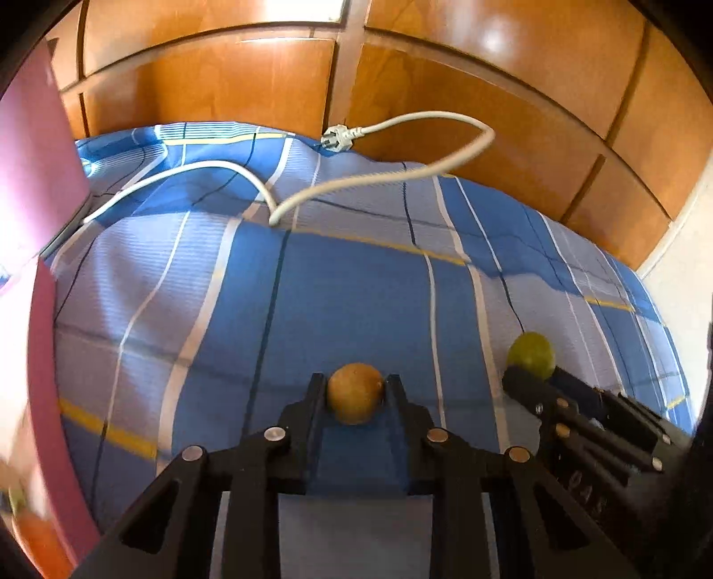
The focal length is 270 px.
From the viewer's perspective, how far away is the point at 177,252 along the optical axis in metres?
0.150

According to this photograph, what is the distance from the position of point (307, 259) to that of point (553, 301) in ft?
0.699

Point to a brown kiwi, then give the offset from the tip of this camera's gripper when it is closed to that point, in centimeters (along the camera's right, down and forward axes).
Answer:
(354, 392), offset (0.1, -0.1, -2.3)

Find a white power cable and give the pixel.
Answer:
(378,178)

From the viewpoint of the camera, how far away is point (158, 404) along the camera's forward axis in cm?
10.0

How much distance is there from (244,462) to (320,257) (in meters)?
0.129

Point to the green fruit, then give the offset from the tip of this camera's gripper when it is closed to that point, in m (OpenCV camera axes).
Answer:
[530,355], offset (0.103, -0.009, 0.003)

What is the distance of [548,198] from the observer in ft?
1.018

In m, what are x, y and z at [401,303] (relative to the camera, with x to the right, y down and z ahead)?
(0.029, -0.004, 0.164)

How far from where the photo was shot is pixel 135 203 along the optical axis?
0.177m

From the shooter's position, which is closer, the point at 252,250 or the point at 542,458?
the point at 542,458

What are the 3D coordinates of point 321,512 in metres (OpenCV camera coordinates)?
(-0.013, 0.085, 0.091)

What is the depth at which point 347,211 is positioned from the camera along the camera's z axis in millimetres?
208

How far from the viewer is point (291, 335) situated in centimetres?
14.0

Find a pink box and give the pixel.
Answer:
(40, 187)

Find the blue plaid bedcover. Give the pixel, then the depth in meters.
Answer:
(365, 294), 0.161 meters

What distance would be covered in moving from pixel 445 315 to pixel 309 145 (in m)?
0.231

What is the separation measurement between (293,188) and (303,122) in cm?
11.1

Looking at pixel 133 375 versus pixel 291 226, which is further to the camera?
pixel 291 226

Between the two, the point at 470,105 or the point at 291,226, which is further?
the point at 470,105

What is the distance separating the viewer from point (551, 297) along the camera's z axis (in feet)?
0.661

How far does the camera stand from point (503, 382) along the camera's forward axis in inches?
5.51
